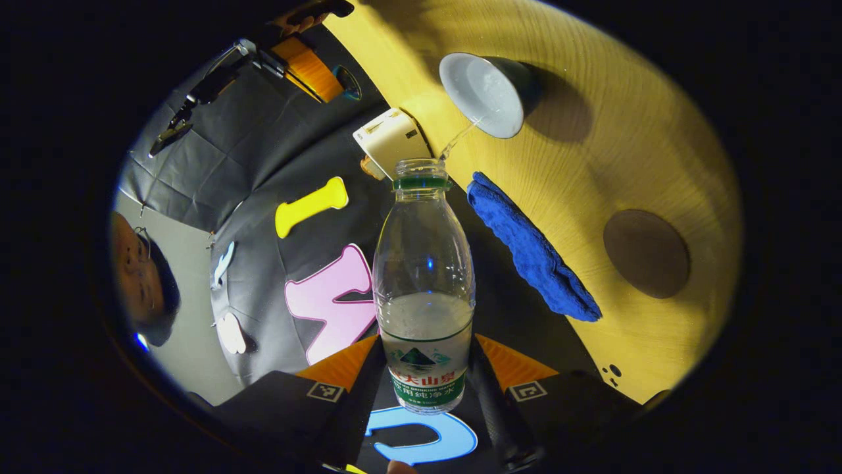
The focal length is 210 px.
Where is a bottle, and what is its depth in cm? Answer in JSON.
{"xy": [422, 270], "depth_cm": 9.7}
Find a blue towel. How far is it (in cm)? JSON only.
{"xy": [539, 264], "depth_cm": 30.2}
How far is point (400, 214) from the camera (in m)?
0.10
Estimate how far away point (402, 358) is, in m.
0.10
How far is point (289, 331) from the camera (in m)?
0.47
